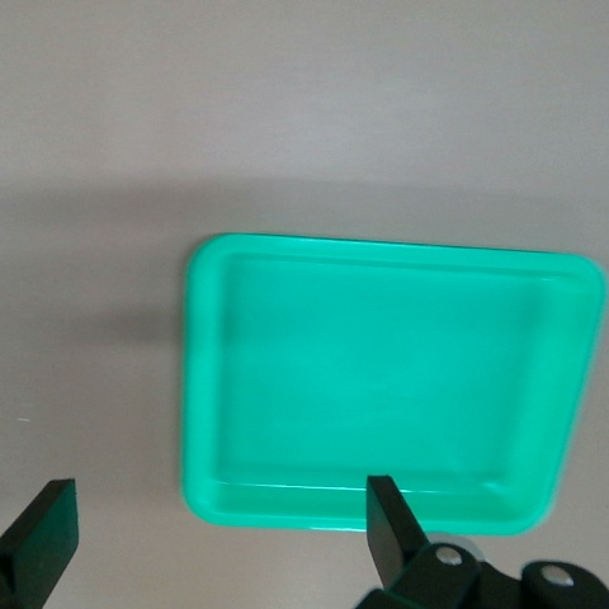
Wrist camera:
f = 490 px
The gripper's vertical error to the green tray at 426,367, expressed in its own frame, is 24 millimetres down.
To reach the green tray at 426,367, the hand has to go right.
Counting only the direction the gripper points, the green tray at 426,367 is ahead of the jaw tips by 261 millimetres.
